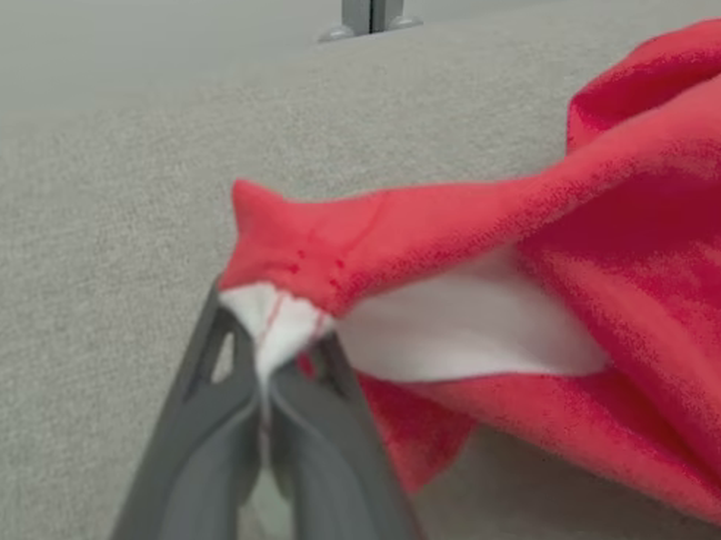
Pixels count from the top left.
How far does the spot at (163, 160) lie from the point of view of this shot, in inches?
11.2 in
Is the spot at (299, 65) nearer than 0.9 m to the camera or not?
yes
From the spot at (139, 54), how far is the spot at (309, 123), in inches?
15.1 in
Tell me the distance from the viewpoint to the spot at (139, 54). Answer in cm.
61.9 cm
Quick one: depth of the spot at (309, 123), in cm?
30.2 cm
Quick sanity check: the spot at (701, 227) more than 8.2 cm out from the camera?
yes
